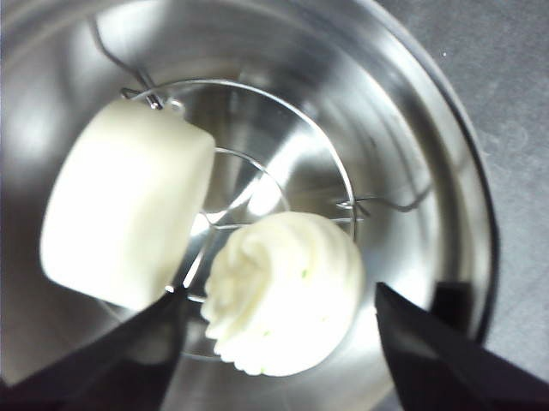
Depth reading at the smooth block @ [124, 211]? approximately 0.102 m
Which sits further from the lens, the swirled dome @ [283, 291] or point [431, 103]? point [431, 103]
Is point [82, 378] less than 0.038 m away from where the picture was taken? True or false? false
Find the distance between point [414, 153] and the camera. approximately 0.181 m
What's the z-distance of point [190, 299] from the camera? approximately 0.192 m
